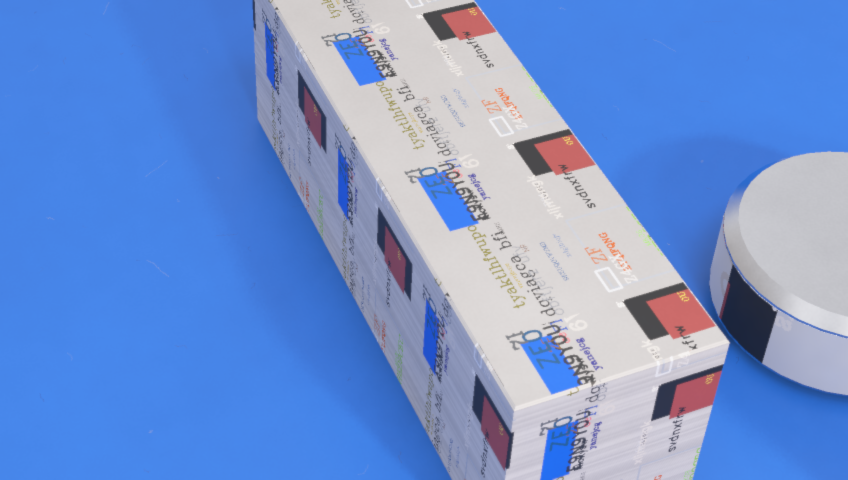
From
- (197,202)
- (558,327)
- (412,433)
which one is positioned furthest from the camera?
(197,202)

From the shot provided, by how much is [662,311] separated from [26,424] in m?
0.195

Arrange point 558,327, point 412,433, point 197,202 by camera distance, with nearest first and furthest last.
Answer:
point 558,327, point 412,433, point 197,202

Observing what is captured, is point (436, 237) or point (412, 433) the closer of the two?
point (436, 237)

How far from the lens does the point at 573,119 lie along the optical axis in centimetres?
57.9

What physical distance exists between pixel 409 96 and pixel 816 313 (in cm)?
14.0

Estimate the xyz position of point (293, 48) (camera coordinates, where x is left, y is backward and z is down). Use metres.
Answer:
(0.042, -0.499, -0.062)

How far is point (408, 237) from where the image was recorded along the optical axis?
1.432 feet

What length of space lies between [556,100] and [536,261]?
0.169 metres

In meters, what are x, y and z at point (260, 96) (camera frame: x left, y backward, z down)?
(0.059, -0.557, -0.052)

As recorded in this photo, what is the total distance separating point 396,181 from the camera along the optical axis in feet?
1.476

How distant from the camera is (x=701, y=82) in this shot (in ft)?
1.960

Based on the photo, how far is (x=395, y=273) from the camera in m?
0.457

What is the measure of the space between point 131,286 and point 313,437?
0.287 feet

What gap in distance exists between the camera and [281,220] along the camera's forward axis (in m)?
0.534

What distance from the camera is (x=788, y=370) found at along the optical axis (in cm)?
48.4

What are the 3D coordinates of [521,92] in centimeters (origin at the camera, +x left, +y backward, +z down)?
(-3.0, -48.1, -4.6)

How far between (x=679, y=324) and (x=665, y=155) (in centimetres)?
16.2

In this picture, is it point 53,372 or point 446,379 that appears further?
point 53,372

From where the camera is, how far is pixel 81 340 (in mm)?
491

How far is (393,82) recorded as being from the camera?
1.582 feet

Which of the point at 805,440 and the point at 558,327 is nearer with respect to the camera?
the point at 558,327

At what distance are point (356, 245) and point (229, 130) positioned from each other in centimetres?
10.1
